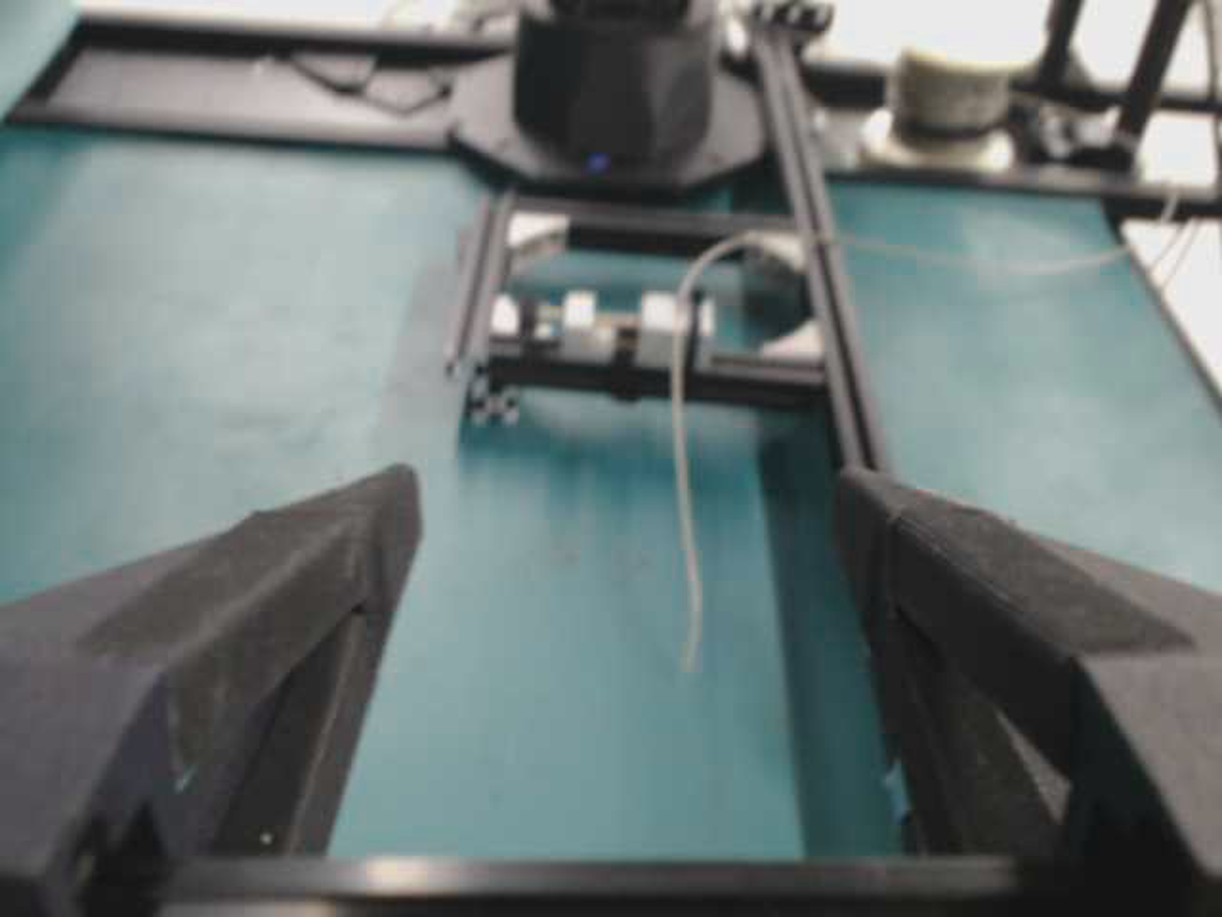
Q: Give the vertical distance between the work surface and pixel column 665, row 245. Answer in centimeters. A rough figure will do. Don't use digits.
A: Two centimetres
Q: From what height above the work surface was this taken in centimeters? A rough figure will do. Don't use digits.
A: Thirty-four centimetres
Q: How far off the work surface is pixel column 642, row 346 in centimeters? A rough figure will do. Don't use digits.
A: Four centimetres
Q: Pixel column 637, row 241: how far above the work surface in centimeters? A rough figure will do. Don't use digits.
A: Two centimetres
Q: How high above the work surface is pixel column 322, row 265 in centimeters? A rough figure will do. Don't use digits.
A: Zero centimetres
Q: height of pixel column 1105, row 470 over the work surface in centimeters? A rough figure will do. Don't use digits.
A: Zero centimetres
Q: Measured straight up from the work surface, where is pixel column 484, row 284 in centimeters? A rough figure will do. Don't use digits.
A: Three centimetres
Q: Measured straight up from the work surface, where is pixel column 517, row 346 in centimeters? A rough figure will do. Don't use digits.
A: Three centimetres
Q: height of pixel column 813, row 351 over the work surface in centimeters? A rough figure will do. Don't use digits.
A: Three centimetres
